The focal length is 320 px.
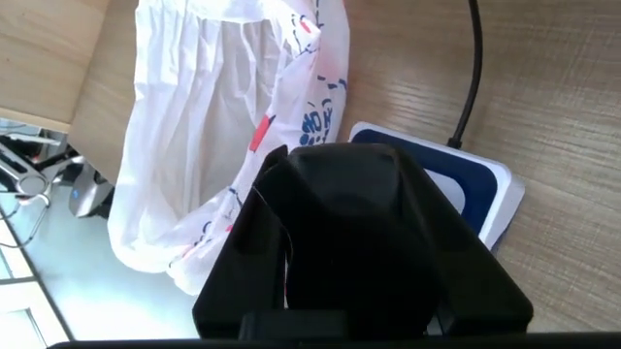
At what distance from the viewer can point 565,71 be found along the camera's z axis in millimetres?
194

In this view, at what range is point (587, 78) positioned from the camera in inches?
7.41

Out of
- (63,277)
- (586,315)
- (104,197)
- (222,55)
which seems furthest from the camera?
(63,277)

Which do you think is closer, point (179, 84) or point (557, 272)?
point (557, 272)

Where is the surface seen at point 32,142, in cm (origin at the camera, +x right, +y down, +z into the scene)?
(-193.1, -20.4, 218.9)

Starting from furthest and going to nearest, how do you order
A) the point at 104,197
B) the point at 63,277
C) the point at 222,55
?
1. the point at 63,277
2. the point at 104,197
3. the point at 222,55

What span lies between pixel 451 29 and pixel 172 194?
0.32 m

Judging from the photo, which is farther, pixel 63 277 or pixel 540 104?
pixel 63 277

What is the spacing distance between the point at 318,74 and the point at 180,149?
0.702ft

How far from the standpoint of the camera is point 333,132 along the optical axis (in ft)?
0.85

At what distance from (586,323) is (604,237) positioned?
0.05 metres

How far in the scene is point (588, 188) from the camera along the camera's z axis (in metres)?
0.18

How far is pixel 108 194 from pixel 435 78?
1.82 m

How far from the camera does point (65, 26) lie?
1.843ft

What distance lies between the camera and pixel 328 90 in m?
0.24

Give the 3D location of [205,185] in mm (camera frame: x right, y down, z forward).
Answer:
(-115, 14, 349)

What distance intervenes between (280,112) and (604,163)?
0.630ft

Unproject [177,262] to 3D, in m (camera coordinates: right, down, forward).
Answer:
(-0.106, 0.071, 0.251)

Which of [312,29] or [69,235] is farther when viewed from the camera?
[69,235]

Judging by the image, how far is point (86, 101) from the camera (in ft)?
1.93

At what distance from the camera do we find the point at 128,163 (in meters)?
0.36

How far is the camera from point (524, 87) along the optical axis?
0.674 ft

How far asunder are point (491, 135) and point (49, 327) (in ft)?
8.78
